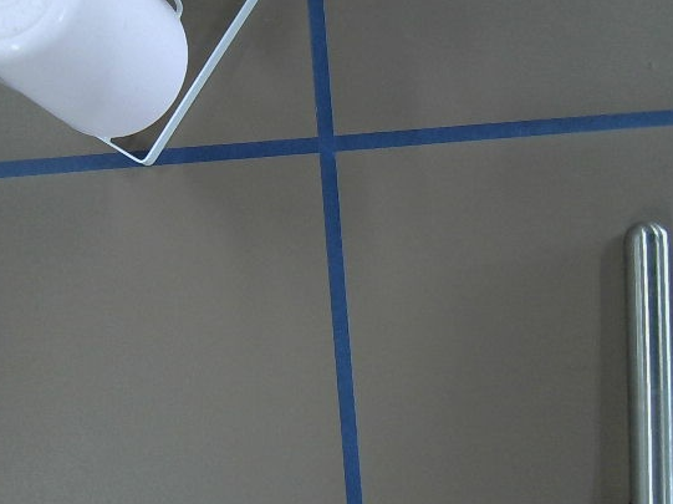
**Question:** What's the z-distance of the surface at 9,433 from the camera? [inches] Return JSON.
**Answer:** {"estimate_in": 14}

**Question:** Give me the depth of the surface at 372,270. [inches] Return JSON.
**Answer:** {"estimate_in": 14}

**Question:** Tell me how far into the scene the surface at 620,80 sits, measured from the camera. [inches] Return JSON.
**Answer:** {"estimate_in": 14}

**Question:** Give me the depth of the surface at 132,410. [inches] Return JSON.
**Answer:** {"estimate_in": 14}

